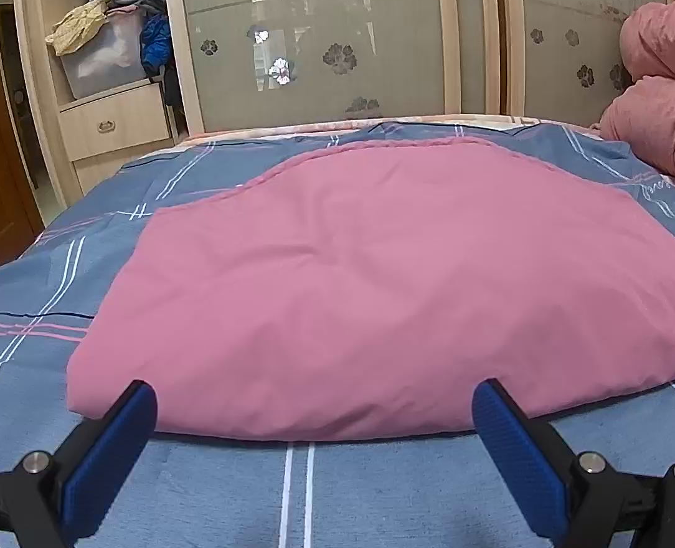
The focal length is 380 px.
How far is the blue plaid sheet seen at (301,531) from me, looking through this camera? 16.2 centimeters.
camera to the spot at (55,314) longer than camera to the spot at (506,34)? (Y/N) N.
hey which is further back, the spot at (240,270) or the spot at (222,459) The spot at (240,270).
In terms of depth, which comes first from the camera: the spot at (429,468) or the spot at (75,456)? The spot at (75,456).
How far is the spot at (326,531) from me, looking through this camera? 16.2 centimeters.
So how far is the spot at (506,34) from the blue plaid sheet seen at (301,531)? 120.6 centimeters.
